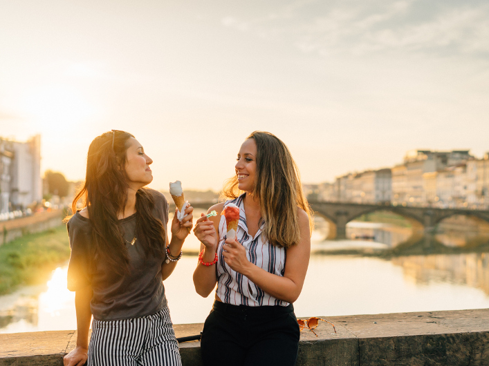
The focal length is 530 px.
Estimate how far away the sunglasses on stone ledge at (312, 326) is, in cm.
215.8
